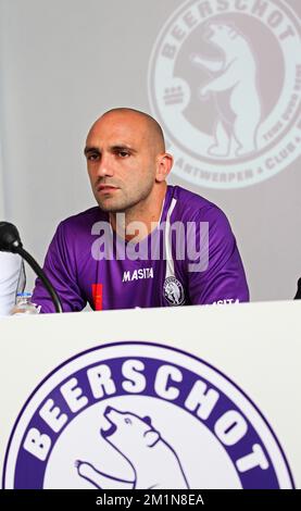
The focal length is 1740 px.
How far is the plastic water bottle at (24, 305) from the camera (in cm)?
336.8
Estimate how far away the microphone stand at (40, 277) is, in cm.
311.8
